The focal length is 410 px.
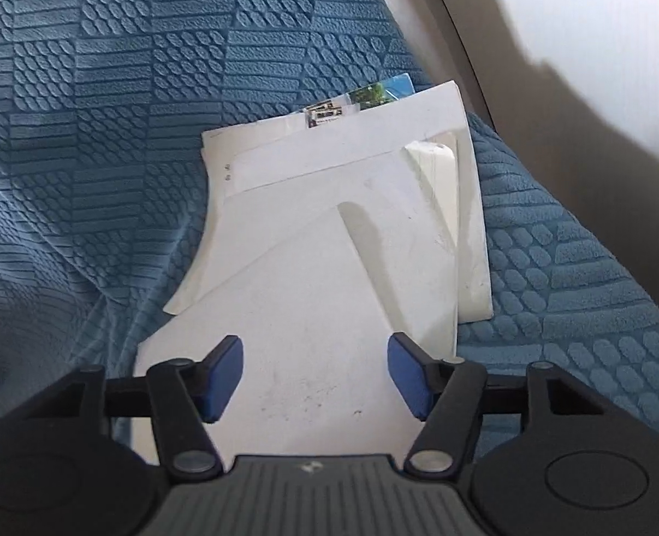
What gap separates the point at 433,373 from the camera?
9.9cm

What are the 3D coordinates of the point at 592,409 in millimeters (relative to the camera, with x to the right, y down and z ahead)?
(55, 30, 69)

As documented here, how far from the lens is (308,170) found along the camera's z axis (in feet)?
0.922

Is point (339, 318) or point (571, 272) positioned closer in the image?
point (571, 272)

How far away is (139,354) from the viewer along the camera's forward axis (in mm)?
280

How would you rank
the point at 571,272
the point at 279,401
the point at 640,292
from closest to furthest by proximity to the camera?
the point at 640,292, the point at 571,272, the point at 279,401

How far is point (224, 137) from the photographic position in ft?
1.051

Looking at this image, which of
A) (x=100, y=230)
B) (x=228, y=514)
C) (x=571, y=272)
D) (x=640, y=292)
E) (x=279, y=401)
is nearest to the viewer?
(x=228, y=514)

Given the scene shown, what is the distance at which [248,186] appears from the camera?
0.310 metres

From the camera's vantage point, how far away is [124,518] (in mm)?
42

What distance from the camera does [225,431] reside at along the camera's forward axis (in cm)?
19.4

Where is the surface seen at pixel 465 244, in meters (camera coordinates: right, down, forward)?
(0.065, -0.011, 0.185)

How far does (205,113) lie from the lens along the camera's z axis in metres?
0.304

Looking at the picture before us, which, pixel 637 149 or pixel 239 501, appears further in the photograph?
pixel 637 149

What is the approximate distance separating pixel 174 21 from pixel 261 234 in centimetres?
16.6

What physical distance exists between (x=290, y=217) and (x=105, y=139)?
0.174m

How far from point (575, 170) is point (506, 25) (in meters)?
0.144

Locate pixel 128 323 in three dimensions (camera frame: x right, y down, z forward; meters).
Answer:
(-0.176, 0.050, 0.322)

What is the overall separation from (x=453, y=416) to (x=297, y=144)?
10.18 inches

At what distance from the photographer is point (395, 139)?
0.250 meters

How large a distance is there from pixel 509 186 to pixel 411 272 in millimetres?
74

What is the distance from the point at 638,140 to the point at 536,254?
142 mm
